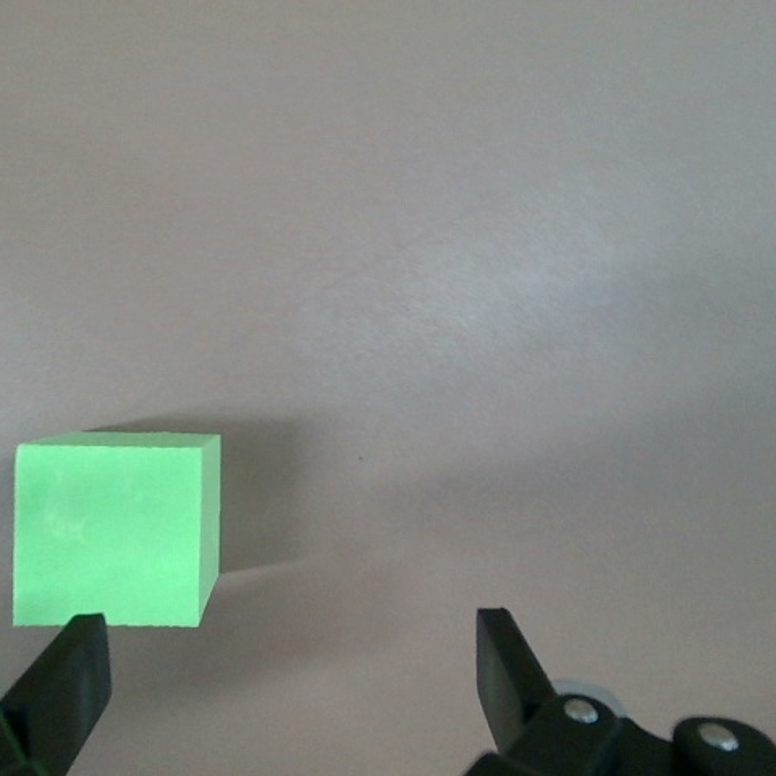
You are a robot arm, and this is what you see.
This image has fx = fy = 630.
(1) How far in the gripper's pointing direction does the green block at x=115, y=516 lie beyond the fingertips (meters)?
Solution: 0.041 meters
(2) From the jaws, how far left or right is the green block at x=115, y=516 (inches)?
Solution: 2.4 inches to the left
